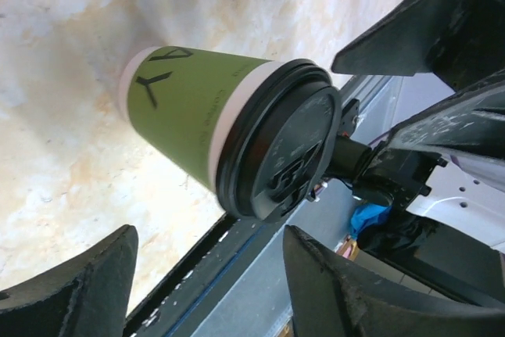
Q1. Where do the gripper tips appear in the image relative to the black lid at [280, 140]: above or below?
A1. Below

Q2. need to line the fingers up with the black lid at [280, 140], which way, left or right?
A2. Right

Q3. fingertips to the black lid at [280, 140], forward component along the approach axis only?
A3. 3.6 cm

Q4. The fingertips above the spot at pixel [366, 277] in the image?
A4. Yes

